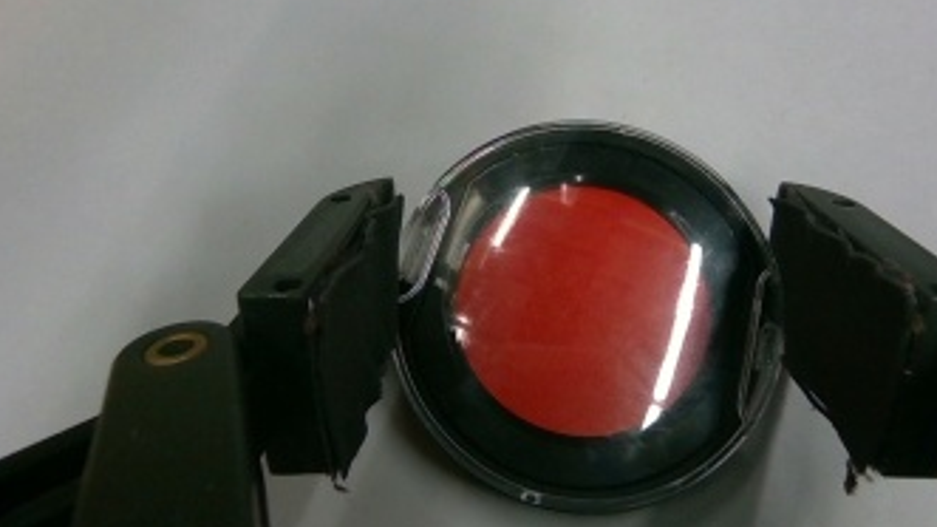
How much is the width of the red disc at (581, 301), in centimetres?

Roughly 4 centimetres.

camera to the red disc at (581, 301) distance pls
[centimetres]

Roughly 9 centimetres.

